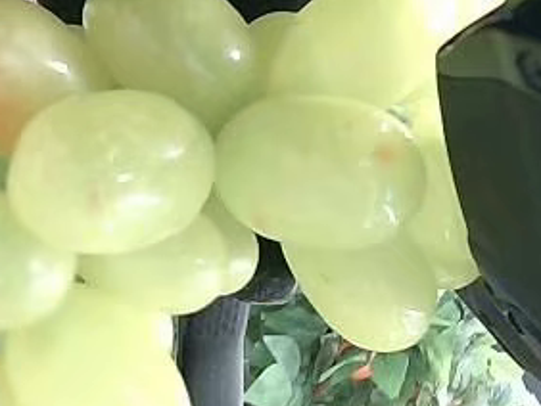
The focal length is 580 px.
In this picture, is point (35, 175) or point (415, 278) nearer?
point (35, 175)

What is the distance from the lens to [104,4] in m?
0.076

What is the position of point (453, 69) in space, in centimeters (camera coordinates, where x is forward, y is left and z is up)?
(7.2, -2.2, 1.6)

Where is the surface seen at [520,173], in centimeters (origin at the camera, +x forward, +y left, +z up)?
(7.3, -2.9, 0.4)

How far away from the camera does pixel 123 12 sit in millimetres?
76

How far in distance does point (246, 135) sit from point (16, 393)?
4.7 cm

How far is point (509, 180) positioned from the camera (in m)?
0.075

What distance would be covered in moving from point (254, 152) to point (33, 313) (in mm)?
37

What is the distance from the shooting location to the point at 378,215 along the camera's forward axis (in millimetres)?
78

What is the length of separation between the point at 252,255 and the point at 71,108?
35 mm

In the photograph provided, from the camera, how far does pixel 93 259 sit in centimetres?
8.1

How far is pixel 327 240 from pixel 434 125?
23 millimetres

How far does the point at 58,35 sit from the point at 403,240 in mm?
58

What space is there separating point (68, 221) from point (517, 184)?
55 millimetres

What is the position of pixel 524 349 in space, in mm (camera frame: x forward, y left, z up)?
(91, -36, -21)

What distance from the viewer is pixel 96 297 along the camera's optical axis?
0.267ft

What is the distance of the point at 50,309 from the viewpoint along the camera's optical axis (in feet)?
0.255

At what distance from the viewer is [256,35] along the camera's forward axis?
0.088m

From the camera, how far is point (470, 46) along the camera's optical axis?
0.068m
